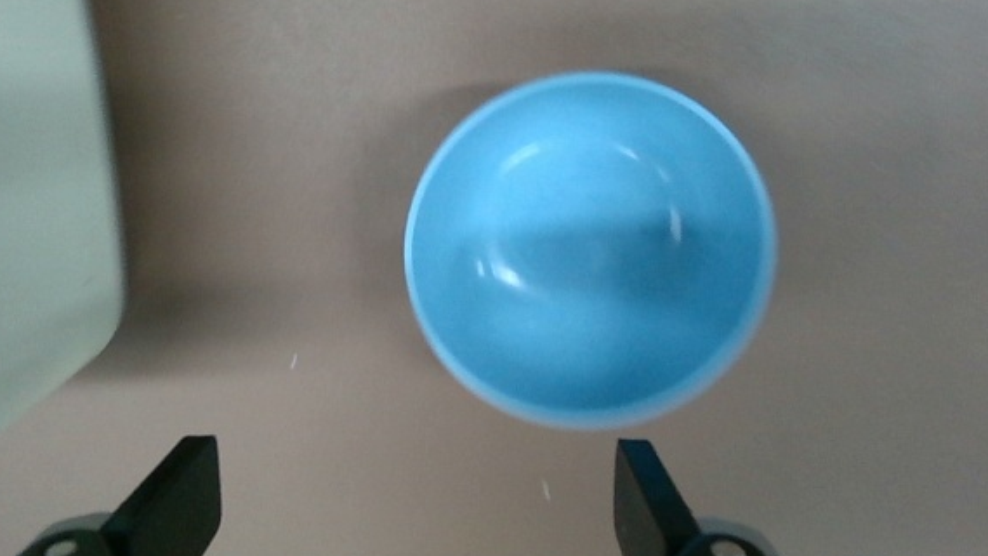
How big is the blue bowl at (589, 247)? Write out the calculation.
True size ~ 13.6 cm
Edges: (405, 251), (775, 251)
Apparent size = 775 - 405 = 370 px
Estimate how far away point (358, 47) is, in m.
0.280
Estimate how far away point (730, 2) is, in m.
0.270
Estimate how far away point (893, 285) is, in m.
0.296
